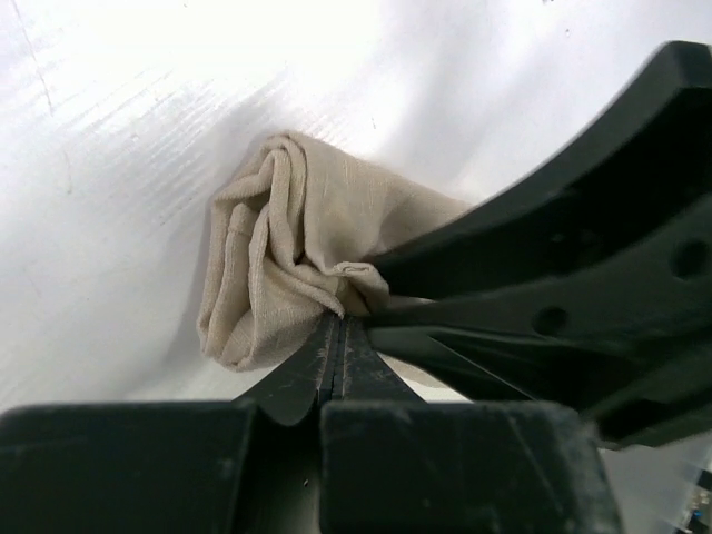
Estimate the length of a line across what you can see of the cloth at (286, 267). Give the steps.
Physical size ≈ 9.7 cm
Opposite edges: (211, 356), (373, 165)
Apparent size = sqrt((373 - 211)^2 + (356 - 165)^2) = 250 px
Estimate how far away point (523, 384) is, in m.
0.14
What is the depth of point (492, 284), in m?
0.15
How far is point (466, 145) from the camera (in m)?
0.23
